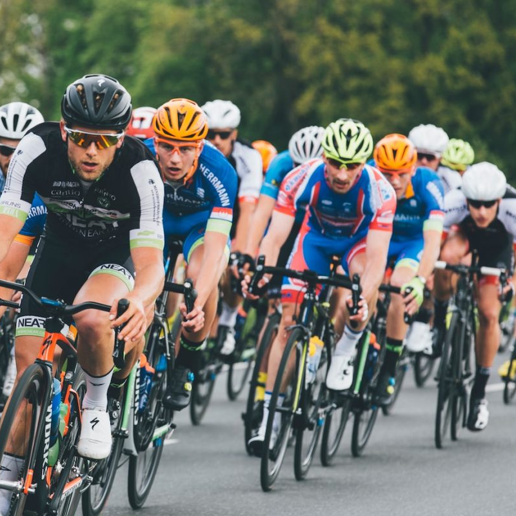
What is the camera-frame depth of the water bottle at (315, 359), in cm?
1646.9
